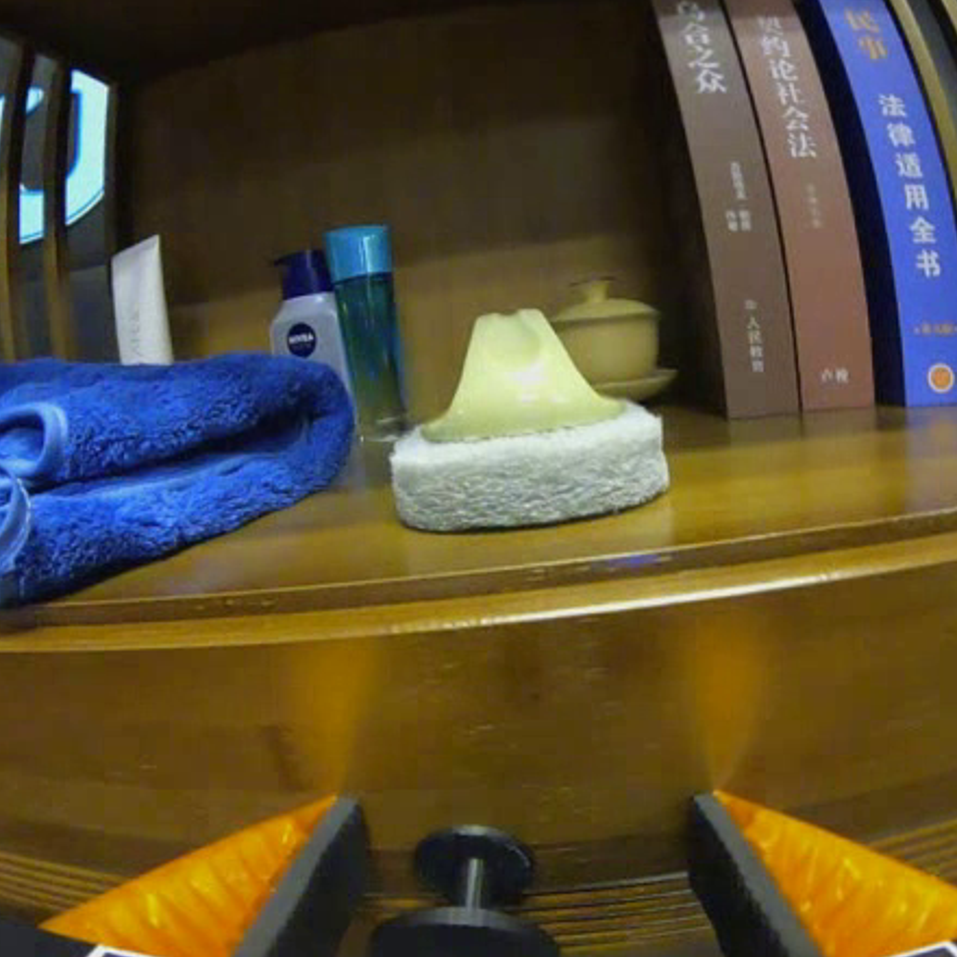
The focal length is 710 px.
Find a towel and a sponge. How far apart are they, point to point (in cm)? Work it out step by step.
Towel: at (77, 473), depth ≈ 16.2 cm
Sponge: at (527, 455), depth ≈ 17.1 cm
Difference across the image ≈ 12.1 cm
Depth difference = 17.1 − 16.2 = 0.9 cm
Total distance = √(difference across the image² + depth difference²) = √(12.1² + 0.9²) = 12.1 cm
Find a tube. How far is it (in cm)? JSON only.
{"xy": [142, 303], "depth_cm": 37.0}
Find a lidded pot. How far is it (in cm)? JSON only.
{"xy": [614, 336], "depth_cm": 36.9}
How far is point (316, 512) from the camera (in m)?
0.218
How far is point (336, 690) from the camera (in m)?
0.127
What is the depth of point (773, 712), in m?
0.130
